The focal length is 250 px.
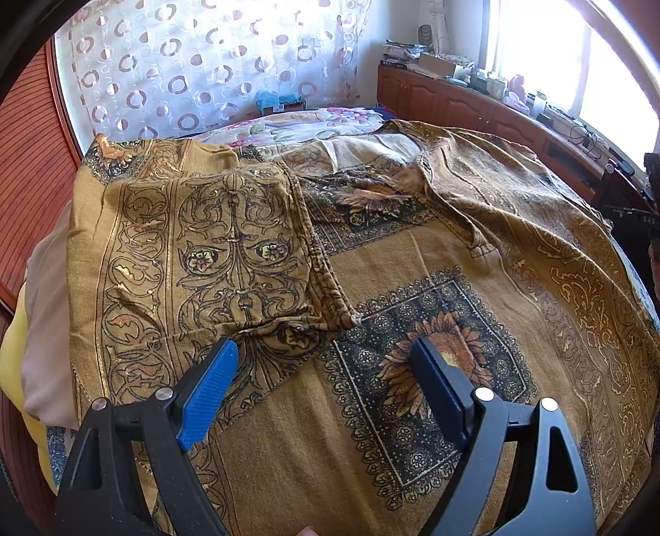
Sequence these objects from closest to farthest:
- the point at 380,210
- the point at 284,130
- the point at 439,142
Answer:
the point at 380,210 < the point at 439,142 < the point at 284,130

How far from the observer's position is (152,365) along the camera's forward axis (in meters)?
0.09

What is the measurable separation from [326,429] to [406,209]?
14.6 centimetres

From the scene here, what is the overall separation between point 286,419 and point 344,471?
3.3cm

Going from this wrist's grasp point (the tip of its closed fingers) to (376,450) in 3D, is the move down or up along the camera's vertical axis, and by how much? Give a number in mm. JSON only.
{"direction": "down", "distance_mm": 37}

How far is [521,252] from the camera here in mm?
145

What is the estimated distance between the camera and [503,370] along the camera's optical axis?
0.321 feet

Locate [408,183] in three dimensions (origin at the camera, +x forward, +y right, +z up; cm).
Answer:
(18.9, 6.9, 7.6)

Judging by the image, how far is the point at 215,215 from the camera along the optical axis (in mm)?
149

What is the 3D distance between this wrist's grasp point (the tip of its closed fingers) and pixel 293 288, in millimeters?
33

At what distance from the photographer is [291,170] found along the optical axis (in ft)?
0.66

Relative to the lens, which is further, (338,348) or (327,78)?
(327,78)

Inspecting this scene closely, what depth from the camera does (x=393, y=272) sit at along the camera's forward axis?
0.14 m

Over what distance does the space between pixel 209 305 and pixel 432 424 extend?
120mm

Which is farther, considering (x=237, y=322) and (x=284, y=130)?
(x=284, y=130)

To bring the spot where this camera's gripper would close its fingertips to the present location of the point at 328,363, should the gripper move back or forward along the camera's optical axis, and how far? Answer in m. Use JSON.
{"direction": "back", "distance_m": 0.019}

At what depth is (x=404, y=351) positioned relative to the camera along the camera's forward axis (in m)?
0.11

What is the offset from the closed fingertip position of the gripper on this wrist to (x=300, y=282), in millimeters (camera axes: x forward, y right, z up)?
(5, -12, 32)

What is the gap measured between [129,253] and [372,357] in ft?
0.46

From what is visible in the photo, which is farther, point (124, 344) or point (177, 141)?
point (177, 141)

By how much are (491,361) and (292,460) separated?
0.339ft

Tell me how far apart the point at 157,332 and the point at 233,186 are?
4.27 inches

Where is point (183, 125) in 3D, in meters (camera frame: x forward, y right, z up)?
(1.348, -0.974, 1.060)

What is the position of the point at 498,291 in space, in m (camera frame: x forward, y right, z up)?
(0.129, 0.106, -0.009)

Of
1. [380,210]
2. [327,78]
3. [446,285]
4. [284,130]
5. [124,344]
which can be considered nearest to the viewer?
[124,344]

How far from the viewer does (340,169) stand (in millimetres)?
212

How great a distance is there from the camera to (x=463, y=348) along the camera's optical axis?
111 mm
